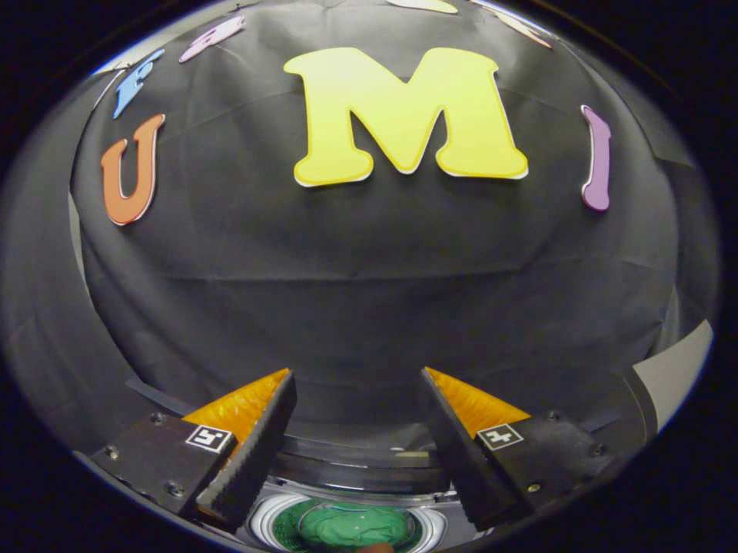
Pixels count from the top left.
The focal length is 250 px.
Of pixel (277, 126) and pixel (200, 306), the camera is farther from pixel (200, 306).
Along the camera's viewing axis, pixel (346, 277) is 15.7 in out.
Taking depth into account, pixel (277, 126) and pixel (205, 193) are 7.5 in apart.
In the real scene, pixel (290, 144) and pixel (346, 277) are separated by 10.3 in, point to point.
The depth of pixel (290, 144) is 12.2 in.
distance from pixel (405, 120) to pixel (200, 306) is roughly 22.6 in
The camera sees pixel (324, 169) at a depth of 12.6 in.
